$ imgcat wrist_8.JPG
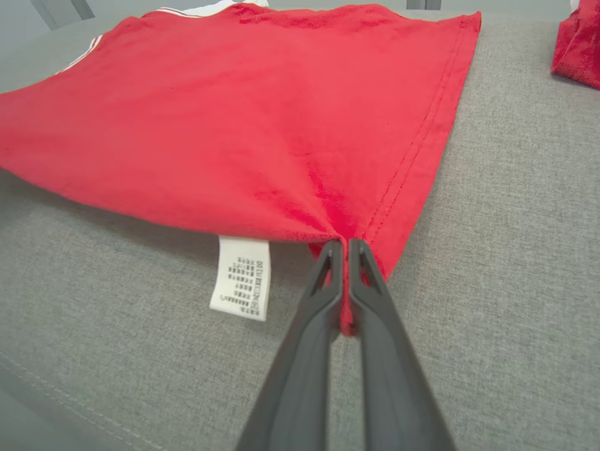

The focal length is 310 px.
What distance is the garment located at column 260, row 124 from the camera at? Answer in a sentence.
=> Looking through the camera, the garment located at column 260, row 124 is about 8.5 inches away.
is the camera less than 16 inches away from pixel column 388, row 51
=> yes
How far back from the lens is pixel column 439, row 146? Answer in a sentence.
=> Pixel column 439, row 146 appears at a camera distance of 6.8 inches.
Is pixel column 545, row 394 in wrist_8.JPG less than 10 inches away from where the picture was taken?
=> yes
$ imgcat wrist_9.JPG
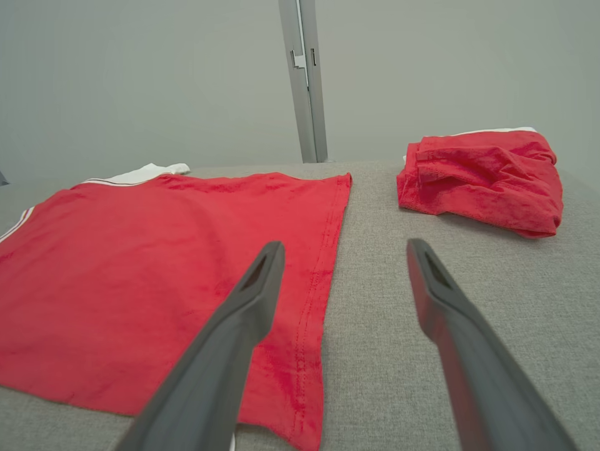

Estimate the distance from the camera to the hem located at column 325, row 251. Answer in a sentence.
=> The hem located at column 325, row 251 lies at roughly 11.1 inches from the camera.
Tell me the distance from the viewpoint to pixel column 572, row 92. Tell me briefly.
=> The depth of pixel column 572, row 92 is 24.3 inches.
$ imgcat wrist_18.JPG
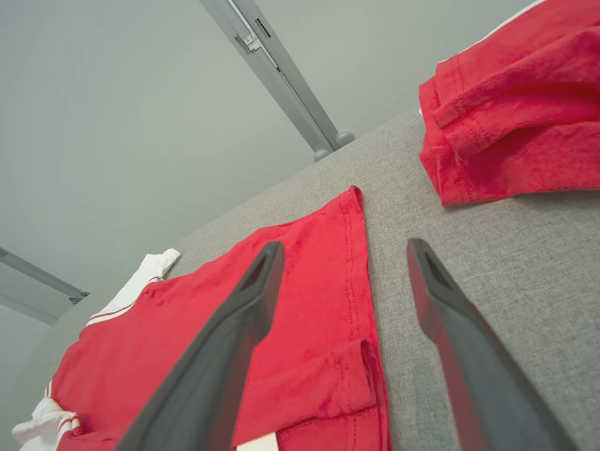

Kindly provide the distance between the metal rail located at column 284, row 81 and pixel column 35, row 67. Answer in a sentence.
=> The distance of the metal rail located at column 284, row 81 from pixel column 35, row 67 is about 18.4 inches.
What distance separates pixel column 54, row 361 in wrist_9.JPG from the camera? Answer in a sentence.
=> Pixel column 54, row 361 in wrist_9.JPG appears at a camera distance of 9.3 inches.
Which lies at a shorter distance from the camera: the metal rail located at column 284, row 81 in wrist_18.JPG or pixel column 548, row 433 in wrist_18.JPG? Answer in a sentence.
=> Measured from the camera, the closer of the metal rail located at column 284, row 81 in wrist_18.JPG and pixel column 548, row 433 in wrist_18.JPG is pixel column 548, row 433 in wrist_18.JPG.
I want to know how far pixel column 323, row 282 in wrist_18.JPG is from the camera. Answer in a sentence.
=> The distance between the camera and pixel column 323, row 282 in wrist_18.JPG comes out to 8.5 inches.
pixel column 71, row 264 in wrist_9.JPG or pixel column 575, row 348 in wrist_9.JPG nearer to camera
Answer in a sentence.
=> Between pixel column 71, row 264 in wrist_9.JPG and pixel column 575, row 348 in wrist_9.JPG, the one closer to the camera is pixel column 575, row 348 in wrist_9.JPG.
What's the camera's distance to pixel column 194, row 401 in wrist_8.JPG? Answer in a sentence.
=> The camera is separated from pixel column 194, row 401 in wrist_8.JPG by 5.8 inches.
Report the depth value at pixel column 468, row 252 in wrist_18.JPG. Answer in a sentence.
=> Pixel column 468, row 252 in wrist_18.JPG appears at a camera distance of 6.6 inches.
